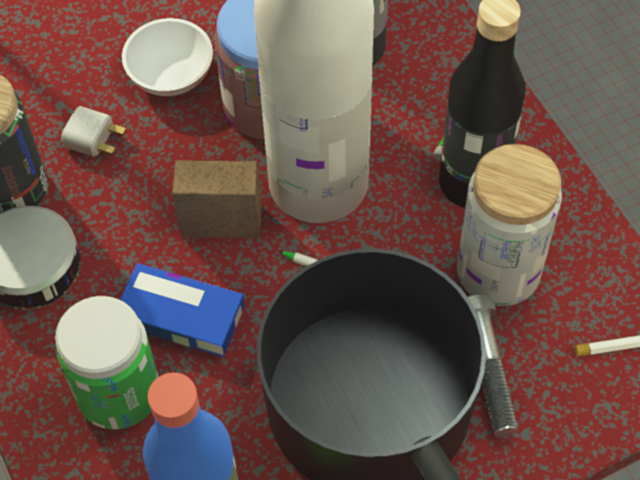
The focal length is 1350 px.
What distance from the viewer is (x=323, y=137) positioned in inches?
41.43

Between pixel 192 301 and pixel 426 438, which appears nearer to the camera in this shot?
pixel 426 438

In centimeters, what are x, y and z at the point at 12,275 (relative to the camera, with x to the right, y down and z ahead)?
(-25.2, 2.9, 110.3)

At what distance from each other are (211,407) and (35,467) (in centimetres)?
14.5

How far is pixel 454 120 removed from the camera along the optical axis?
1.08m

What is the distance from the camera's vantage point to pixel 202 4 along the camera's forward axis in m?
1.29

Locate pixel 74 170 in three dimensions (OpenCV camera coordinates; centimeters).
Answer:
(-21.8, -6.2, 119.5)

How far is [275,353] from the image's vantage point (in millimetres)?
1076

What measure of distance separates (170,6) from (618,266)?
48.8 cm

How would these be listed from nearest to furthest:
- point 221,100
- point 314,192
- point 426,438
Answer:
point 426,438
point 314,192
point 221,100

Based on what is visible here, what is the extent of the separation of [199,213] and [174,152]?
0.332 feet

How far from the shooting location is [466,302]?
101.8 centimetres

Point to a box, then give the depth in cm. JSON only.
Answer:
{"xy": [183, 309], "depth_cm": 110.1}

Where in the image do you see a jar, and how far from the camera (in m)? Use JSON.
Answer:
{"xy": [508, 223], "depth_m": 1.007}

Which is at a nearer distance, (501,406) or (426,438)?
(426,438)

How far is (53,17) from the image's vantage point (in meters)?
1.28

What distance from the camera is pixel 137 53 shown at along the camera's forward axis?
124.2 cm

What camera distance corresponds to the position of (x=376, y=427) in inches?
41.95

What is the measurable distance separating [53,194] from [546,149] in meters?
0.44
